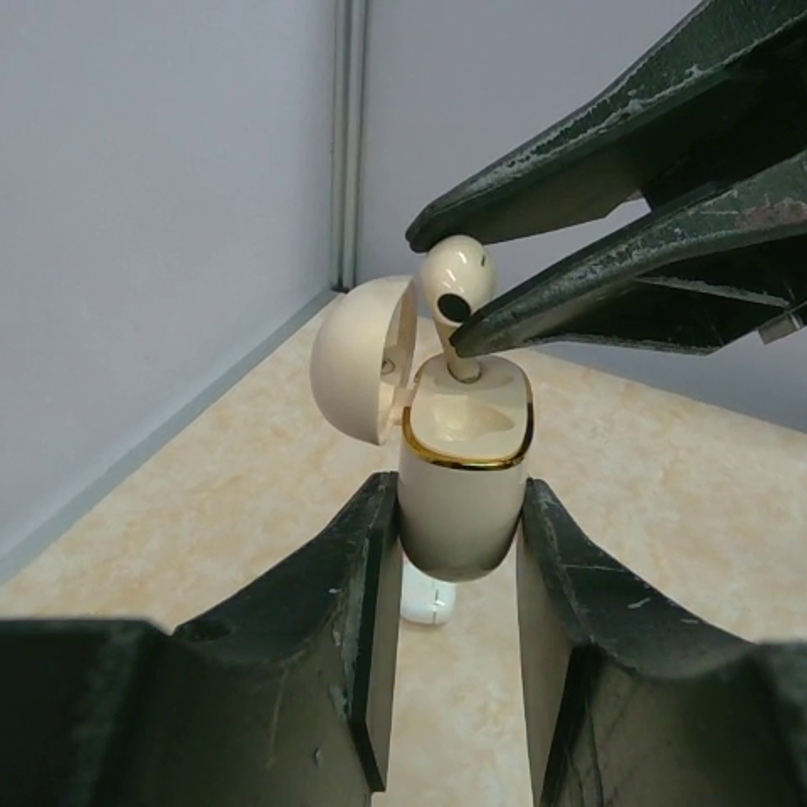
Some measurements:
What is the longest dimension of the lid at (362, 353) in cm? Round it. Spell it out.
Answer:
Three centimetres
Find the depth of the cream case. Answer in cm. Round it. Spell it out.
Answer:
Twelve centimetres
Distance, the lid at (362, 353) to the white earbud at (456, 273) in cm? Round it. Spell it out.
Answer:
Three centimetres
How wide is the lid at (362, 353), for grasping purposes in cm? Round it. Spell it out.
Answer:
Two centimetres
